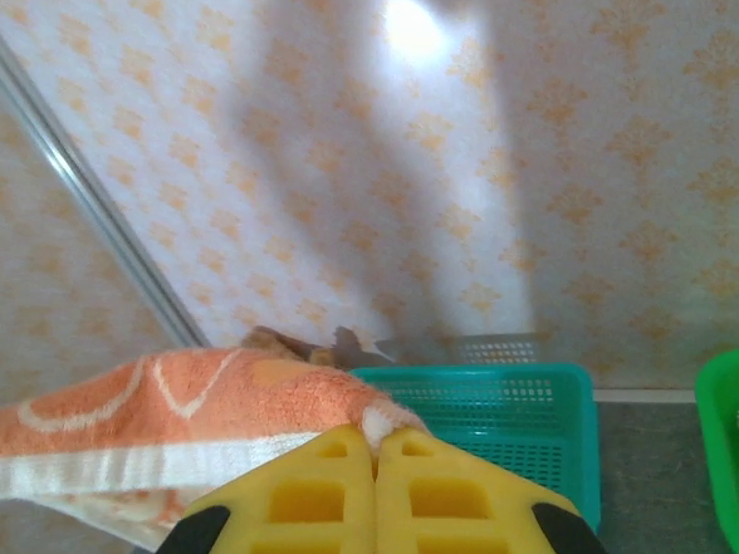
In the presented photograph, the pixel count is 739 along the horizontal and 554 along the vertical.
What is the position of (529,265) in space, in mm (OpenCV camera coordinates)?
(206, -15, 629)

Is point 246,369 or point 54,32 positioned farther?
point 54,32

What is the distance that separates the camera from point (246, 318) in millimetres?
890

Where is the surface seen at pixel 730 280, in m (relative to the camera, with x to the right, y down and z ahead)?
(0.414, 0.004, 0.551)

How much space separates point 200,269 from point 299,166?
12.21 inches

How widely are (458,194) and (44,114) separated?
0.639m

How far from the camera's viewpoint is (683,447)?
57.6 cm

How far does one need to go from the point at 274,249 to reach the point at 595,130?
47.7 cm

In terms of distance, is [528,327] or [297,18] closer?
[297,18]

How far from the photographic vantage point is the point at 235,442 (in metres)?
0.113

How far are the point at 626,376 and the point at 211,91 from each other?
0.682 m

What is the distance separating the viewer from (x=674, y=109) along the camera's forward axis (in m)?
0.468

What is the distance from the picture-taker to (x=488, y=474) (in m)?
0.072

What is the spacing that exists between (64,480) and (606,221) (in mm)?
570

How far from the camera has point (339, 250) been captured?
2.373 ft

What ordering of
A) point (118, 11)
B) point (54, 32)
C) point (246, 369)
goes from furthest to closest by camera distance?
point (54, 32) > point (118, 11) > point (246, 369)

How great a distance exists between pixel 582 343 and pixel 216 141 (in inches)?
22.77

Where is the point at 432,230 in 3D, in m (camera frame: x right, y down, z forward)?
(0.084, -0.062, 0.648)

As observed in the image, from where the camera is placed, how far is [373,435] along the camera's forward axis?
3.37 inches

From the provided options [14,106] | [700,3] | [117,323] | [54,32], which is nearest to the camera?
[700,3]

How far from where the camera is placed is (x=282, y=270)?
0.789 metres

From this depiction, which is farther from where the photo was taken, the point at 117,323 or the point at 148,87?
the point at 117,323

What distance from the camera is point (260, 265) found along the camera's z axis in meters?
0.798
